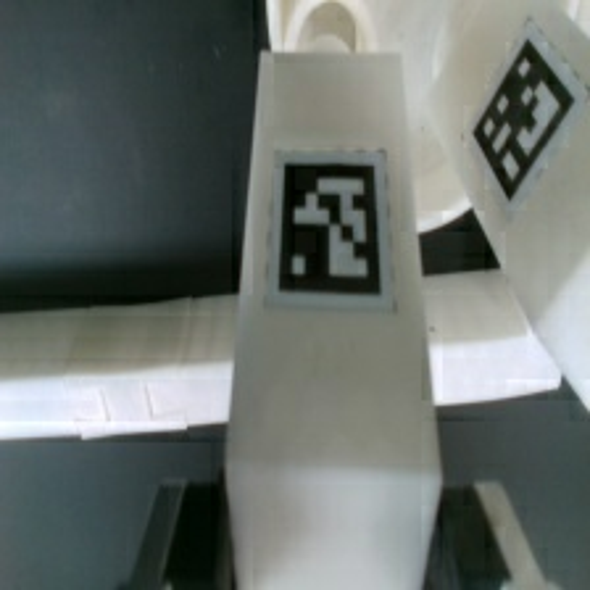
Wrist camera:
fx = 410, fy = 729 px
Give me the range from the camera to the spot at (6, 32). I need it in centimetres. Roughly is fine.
Close to 17 centimetres.

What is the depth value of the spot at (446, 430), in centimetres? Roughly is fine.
Around 24 centimetres.

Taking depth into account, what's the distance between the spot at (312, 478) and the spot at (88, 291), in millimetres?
Close to 177 millimetres.

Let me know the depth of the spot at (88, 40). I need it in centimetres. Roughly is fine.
About 17 centimetres.

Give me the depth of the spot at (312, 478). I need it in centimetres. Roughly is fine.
The depth is 7 centimetres.

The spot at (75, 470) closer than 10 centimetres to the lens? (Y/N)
N

